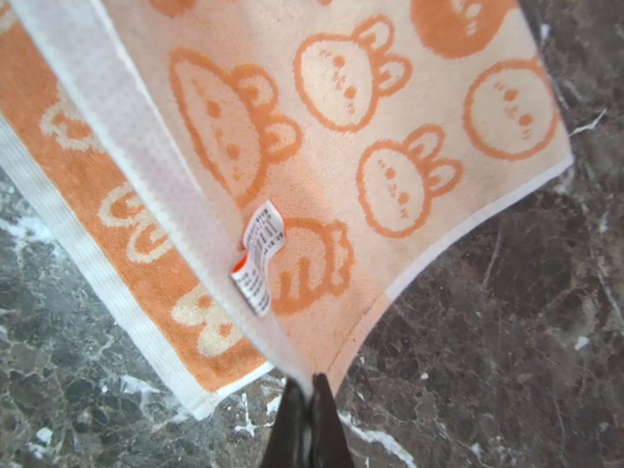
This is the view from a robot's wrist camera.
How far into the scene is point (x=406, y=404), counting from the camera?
Approximately 0.184 metres.
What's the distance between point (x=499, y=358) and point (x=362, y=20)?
0.210 metres
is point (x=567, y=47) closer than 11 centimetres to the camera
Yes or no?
No
